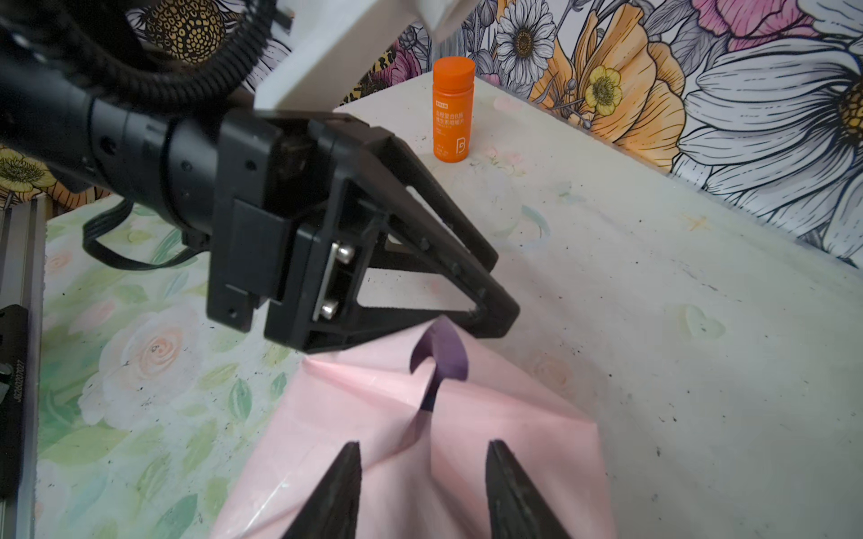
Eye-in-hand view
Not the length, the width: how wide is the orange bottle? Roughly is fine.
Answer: 5 centimetres.
